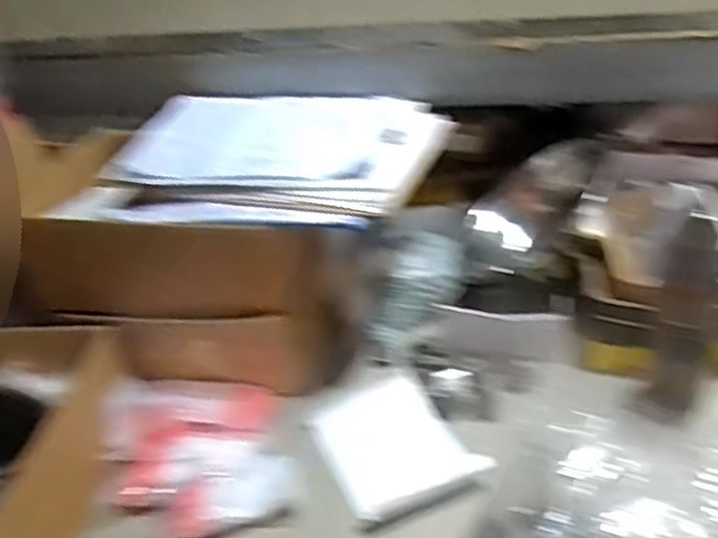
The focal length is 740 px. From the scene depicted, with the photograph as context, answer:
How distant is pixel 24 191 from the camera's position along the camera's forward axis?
3.048ft

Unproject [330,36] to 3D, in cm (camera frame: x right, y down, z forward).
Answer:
(-3.5, -30.3, 97.9)

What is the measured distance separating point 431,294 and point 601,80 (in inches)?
14.64

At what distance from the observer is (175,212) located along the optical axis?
832 millimetres

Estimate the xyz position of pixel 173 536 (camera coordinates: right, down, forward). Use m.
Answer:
(-0.178, 0.260, 0.736)

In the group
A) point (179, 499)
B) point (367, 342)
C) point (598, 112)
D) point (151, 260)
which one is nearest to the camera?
point (179, 499)

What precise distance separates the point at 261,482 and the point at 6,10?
69.0 cm

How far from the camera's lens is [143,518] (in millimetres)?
752

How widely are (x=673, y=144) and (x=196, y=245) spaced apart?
0.65 meters

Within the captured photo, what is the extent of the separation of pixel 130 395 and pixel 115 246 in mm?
170

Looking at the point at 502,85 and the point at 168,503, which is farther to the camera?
the point at 502,85

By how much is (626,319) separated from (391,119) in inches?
14.14

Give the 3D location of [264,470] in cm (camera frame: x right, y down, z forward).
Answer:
(-9.4, 20.4, 76.0)

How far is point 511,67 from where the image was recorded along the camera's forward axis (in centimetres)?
96.7

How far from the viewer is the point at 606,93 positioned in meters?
0.99

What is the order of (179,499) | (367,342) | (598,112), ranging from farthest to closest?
1. (598,112)
2. (367,342)
3. (179,499)

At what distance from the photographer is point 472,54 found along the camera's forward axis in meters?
0.96

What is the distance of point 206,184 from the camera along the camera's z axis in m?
0.82

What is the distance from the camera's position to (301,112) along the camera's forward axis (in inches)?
35.08

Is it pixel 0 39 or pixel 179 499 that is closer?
pixel 179 499

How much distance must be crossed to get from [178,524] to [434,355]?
1.123 feet

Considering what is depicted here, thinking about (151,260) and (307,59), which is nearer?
(151,260)

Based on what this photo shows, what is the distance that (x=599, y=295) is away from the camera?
0.82 metres
